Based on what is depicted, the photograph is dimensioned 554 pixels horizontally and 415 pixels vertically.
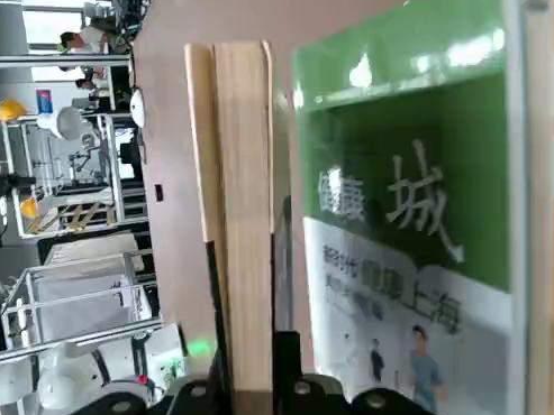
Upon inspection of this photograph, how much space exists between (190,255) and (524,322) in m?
0.939

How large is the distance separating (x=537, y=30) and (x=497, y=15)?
18mm

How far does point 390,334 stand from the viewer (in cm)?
22.6

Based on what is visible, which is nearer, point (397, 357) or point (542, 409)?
point (542, 409)

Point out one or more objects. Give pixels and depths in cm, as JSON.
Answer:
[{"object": "green cover", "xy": [410, 208], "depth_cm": 19.9}]

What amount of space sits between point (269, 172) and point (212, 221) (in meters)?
0.019

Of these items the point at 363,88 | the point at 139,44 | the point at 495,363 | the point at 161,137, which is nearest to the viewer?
the point at 495,363

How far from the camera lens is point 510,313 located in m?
0.155

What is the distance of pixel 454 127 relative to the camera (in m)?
0.166

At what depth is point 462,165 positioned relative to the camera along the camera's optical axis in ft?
0.544

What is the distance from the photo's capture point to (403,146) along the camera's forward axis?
0.196 meters

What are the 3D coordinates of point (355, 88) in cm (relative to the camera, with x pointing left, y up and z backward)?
(-4.1, 6.2, -22.4)

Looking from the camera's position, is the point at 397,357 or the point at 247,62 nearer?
the point at 247,62

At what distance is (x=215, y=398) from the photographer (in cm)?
10.9

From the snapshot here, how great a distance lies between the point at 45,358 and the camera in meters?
1.201

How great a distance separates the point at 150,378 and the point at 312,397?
4.426ft

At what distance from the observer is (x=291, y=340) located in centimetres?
14.1

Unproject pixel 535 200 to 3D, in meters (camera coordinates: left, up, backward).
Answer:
(-0.093, 0.003, -0.154)
